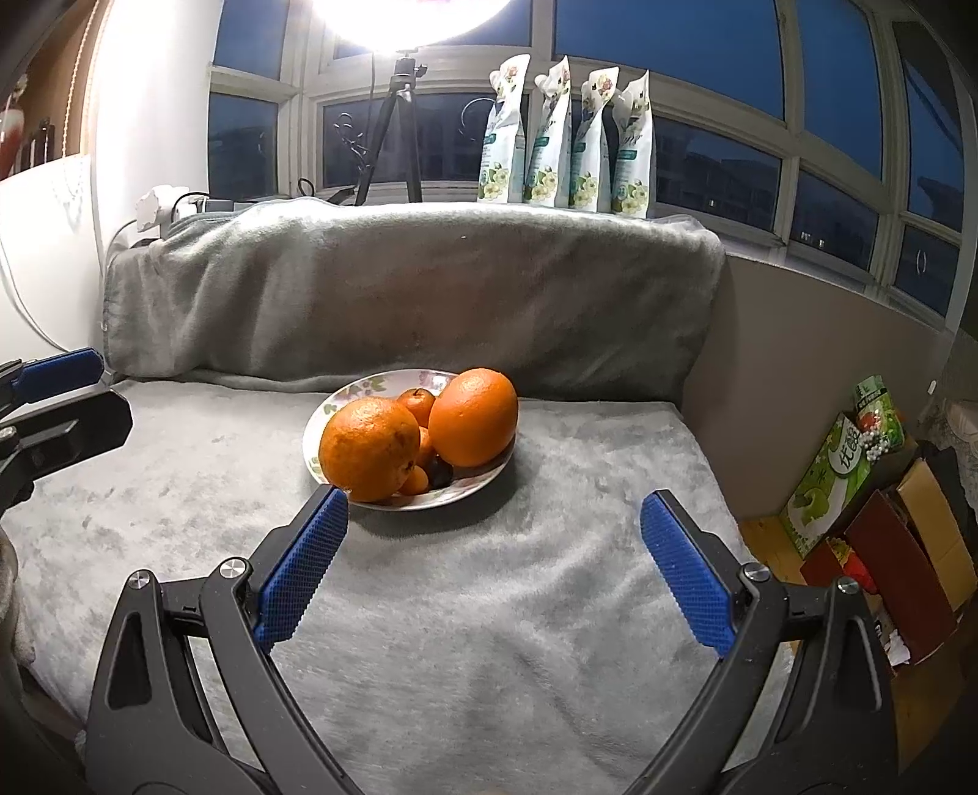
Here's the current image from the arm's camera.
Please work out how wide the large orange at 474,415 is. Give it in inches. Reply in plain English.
I'd put it at 2.9 inches.

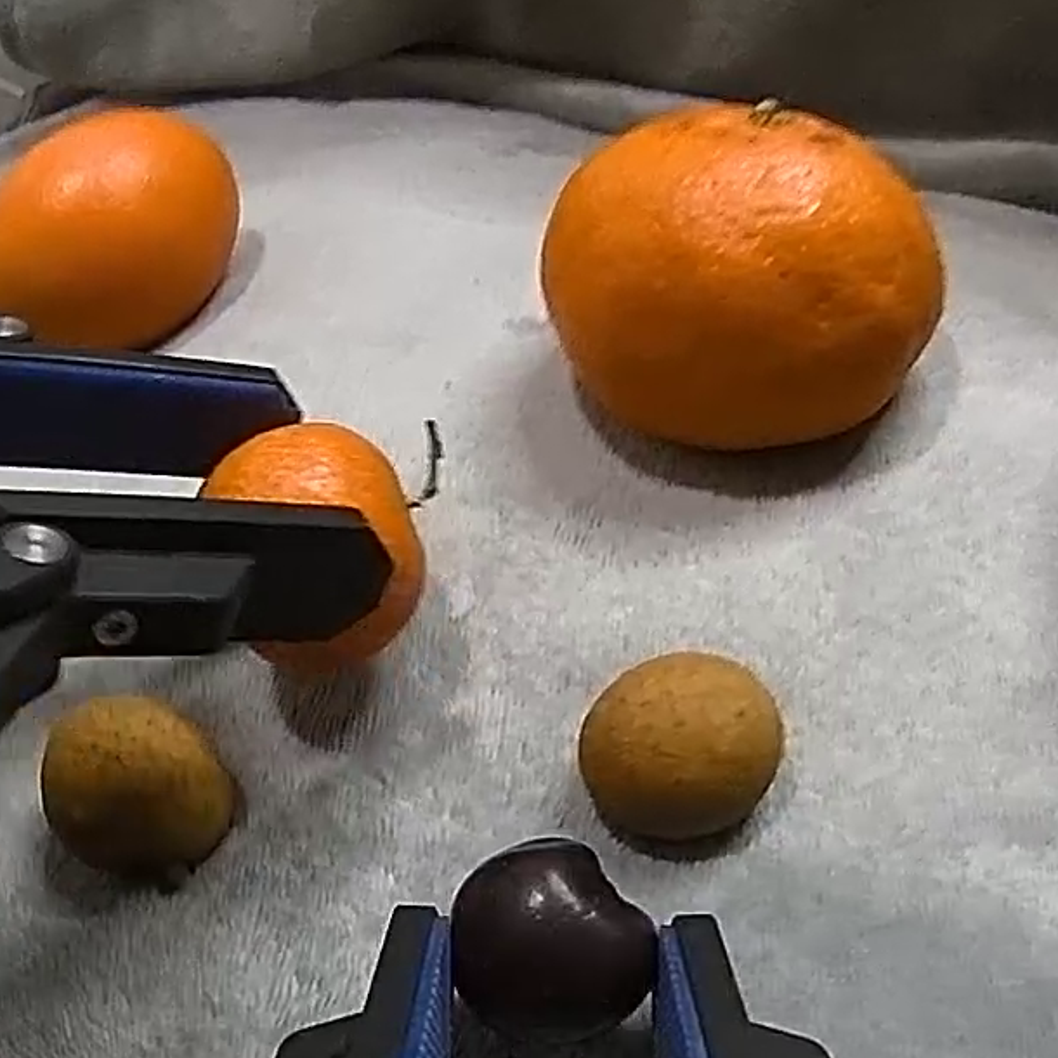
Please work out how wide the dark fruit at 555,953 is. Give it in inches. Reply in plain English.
I'd put it at 0.8 inches.

